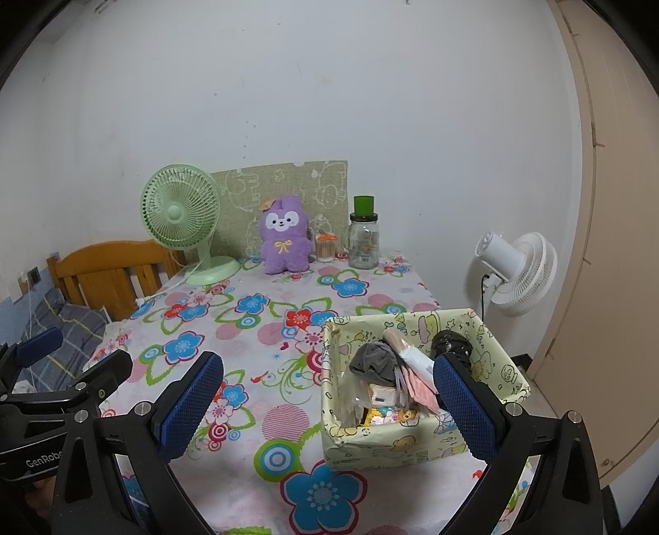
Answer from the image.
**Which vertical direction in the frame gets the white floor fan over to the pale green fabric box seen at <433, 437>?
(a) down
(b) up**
a

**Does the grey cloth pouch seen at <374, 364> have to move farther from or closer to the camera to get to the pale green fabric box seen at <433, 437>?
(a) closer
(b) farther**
a

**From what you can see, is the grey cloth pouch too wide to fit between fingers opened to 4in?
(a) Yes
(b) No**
b

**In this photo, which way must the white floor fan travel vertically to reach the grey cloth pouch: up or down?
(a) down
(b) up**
a

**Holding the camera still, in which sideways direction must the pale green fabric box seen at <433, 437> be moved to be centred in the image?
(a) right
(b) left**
b

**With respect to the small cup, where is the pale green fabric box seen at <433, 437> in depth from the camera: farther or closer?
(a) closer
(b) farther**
a

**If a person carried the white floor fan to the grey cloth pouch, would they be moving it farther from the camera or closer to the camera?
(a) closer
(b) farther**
a

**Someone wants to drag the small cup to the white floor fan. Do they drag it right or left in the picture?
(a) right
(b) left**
a

